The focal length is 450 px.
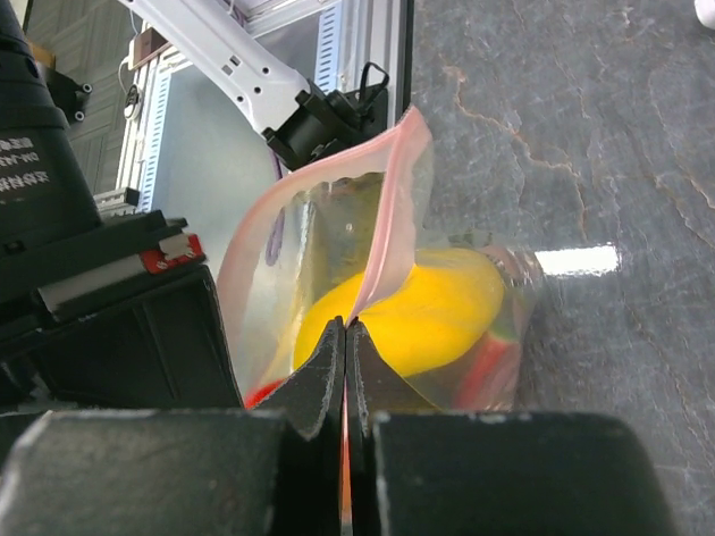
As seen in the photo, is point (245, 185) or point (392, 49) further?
point (245, 185)

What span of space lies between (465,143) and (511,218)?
0.102 m

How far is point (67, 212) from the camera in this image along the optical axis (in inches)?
5.20

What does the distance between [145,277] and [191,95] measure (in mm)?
737

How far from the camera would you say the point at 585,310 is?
15.60 inches

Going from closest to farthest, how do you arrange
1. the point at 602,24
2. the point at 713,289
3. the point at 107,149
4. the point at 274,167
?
the point at 713,289
the point at 602,24
the point at 274,167
the point at 107,149

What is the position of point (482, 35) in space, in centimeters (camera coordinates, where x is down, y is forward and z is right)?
(-26.3, 50.2, 14.2)

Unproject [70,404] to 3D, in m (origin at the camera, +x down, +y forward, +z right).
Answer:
(0.044, 0.140, -0.092)

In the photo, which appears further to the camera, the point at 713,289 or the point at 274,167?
the point at 274,167

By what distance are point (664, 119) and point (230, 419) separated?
47.9 cm

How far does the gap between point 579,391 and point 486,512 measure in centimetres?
41.2

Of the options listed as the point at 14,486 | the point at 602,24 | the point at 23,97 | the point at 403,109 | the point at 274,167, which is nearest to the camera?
the point at 14,486

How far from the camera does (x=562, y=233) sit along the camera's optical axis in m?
0.419

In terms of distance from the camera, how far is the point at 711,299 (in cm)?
35.2

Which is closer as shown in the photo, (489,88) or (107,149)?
(489,88)

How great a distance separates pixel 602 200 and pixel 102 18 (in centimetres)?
337.7

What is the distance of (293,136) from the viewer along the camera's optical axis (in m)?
0.426

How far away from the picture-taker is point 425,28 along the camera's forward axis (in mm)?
545

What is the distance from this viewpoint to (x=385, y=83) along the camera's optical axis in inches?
21.38

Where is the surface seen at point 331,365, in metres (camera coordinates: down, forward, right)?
(0.023, 0.104, -0.006)

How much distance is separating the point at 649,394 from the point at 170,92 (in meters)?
0.848

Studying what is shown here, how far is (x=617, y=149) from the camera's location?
408 millimetres

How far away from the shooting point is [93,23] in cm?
284.7
